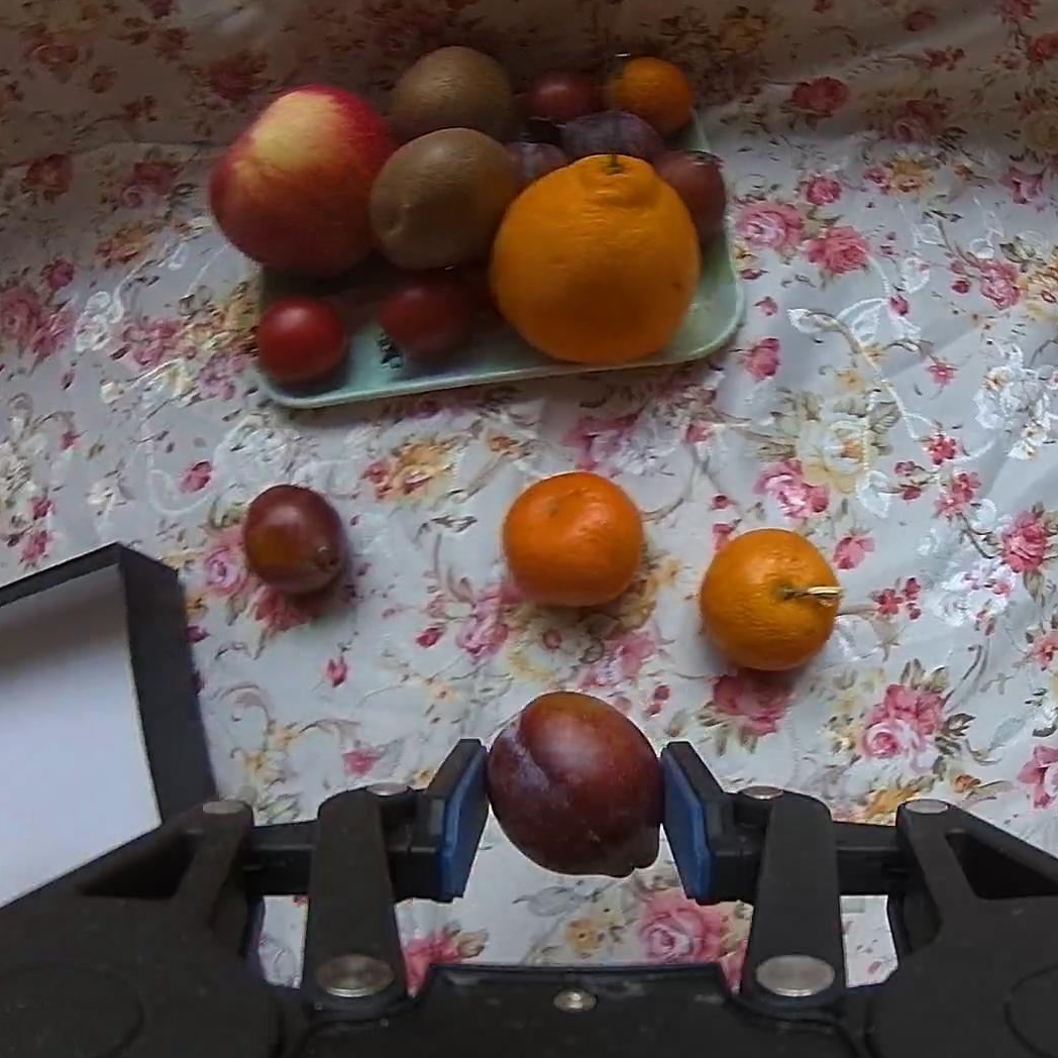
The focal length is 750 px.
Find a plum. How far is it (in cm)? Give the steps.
Pixel: (571, 776)
Edges: (571, 874), (579, 693)
Size in pixels = sqrt((579 - 571)^2 + (874 - 693)^2) = 181 px
Actual size ≈ 3.2 cm
Depth = focal length * actual size / size in pixels = 750 * 3.2 / 181 = 13.3 cm
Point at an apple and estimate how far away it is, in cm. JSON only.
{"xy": [292, 189], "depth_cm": 21.4}
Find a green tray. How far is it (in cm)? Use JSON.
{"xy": [494, 357], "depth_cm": 25.7}
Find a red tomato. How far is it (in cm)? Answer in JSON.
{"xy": [303, 339], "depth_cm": 24.2}
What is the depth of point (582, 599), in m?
0.221
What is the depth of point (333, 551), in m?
0.227
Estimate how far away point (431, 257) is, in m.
0.227
